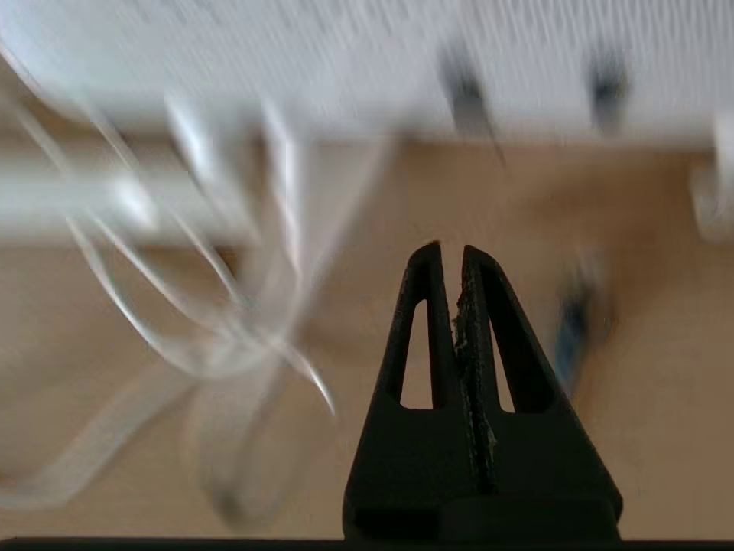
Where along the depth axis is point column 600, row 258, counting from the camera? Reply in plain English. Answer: It's 14.2 centimetres away.
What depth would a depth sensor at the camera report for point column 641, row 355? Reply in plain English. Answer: It's about 15.0 centimetres away.
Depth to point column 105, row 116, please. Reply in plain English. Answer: Roughly 12.3 centimetres from the viewpoint.
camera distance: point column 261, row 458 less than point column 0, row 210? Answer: no
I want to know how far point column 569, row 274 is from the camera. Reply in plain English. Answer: 14.2 centimetres or so.
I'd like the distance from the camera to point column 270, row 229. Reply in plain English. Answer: It's 13.4 centimetres away.
